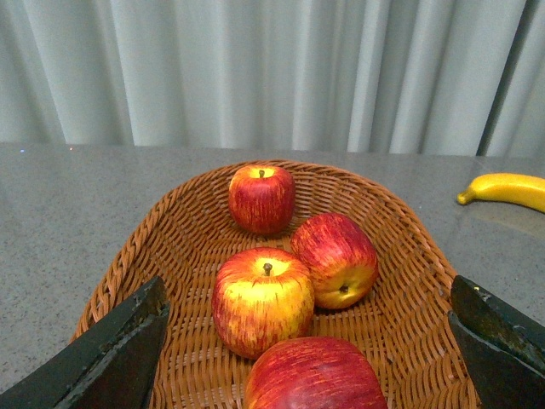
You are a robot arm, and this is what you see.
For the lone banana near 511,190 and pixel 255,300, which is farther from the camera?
The lone banana near 511,190

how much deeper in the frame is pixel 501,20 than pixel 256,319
Approx. 310 mm

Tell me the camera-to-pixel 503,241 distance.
Approx. 388 mm

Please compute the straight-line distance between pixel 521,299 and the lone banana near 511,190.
Approx. 205 mm

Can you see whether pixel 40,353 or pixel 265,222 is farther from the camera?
Pixel 265,222

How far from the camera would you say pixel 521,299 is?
Approx. 308 mm

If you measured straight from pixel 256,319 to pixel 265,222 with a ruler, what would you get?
Approx. 141 mm

